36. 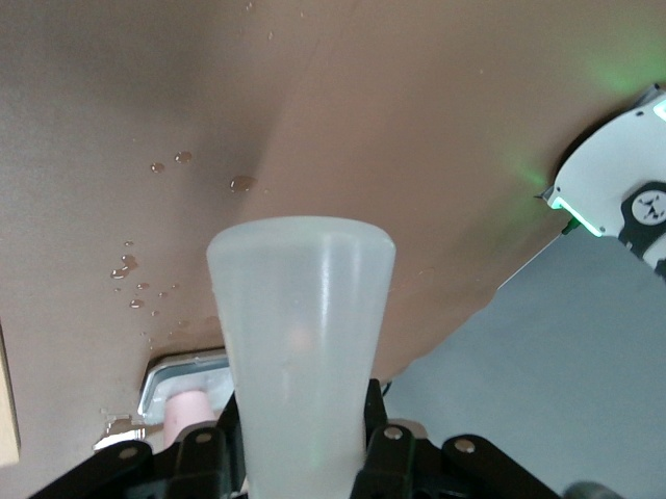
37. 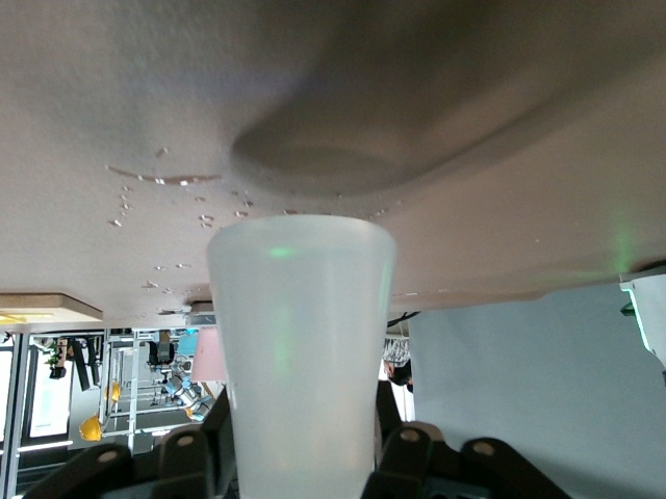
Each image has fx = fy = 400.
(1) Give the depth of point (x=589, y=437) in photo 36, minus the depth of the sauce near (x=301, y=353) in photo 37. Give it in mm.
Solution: 1122 millimetres
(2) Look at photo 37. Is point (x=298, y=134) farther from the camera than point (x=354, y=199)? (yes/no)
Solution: no
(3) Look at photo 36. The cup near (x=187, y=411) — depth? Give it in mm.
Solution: 523 millimetres
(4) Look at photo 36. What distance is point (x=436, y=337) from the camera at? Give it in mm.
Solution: 952 millimetres
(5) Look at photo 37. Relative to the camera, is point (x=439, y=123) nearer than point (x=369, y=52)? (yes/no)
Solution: no
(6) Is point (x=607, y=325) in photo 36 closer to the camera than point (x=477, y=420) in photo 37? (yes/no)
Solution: yes
